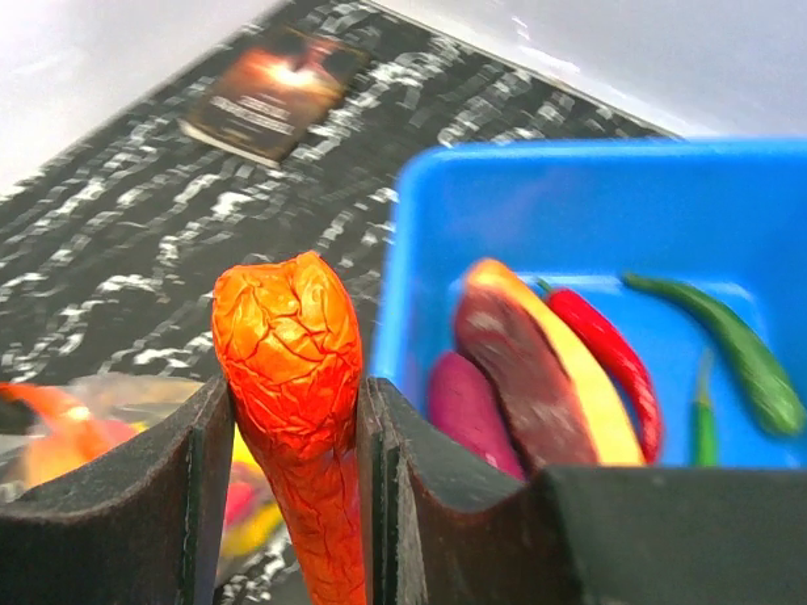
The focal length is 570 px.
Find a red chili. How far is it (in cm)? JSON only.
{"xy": [584, 320], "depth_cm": 43.1}
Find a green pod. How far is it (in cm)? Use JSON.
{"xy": [778, 407], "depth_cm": 37.5}
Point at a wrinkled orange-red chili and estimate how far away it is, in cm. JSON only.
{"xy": [288, 341], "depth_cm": 12.0}
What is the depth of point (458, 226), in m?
0.46
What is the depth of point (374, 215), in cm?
57.1
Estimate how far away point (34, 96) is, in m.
0.70
